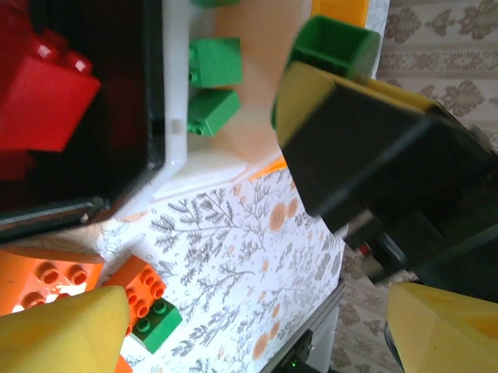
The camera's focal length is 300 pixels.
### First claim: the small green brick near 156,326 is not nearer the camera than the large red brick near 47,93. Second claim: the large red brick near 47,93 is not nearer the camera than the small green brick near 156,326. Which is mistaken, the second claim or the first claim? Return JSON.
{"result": "the second claim"}

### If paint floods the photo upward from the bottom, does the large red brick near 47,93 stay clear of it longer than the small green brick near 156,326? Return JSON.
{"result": "yes"}

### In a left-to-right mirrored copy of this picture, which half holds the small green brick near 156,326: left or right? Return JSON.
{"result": "right"}

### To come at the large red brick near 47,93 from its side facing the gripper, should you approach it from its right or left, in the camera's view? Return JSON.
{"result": "right"}

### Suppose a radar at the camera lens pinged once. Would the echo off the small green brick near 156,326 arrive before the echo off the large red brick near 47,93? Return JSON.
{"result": "no"}

